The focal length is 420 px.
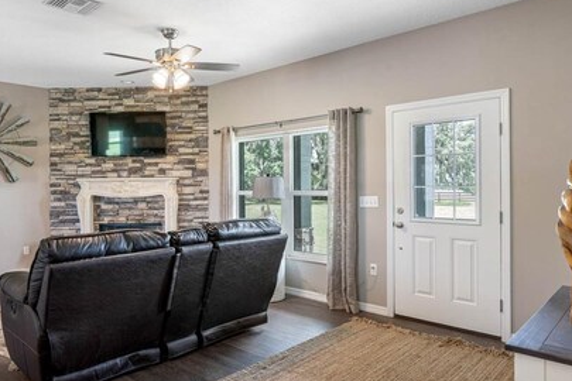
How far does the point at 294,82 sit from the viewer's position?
5.12m

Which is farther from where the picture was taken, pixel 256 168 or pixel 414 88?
pixel 256 168

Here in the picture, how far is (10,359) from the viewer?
2.96m

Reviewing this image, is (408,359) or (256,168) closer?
(408,359)

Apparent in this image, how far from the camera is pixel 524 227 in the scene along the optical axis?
3637 millimetres

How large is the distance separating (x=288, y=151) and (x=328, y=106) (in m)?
0.79

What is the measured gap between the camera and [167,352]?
305 centimetres

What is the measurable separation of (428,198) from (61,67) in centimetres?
438

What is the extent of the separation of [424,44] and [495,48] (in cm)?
61

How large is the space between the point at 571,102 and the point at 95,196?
555 centimetres

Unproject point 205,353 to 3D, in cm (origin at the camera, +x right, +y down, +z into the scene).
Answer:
(-64, 127, 324)

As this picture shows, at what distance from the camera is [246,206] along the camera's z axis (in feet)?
18.9

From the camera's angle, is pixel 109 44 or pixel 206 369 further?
pixel 109 44

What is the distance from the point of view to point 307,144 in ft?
17.0

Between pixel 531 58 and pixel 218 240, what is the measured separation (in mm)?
2854

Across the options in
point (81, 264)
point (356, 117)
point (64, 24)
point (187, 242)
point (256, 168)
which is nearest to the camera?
point (81, 264)

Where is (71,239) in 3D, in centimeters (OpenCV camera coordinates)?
(-128, 29, 238)

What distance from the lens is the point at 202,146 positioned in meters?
6.06

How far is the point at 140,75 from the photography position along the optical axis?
536cm

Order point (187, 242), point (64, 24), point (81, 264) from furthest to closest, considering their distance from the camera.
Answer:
1. point (64, 24)
2. point (187, 242)
3. point (81, 264)

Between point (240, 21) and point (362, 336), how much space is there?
2.95 metres

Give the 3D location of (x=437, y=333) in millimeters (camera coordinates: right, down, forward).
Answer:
(1290, 1250, 3878)

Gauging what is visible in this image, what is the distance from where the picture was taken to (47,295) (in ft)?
7.40
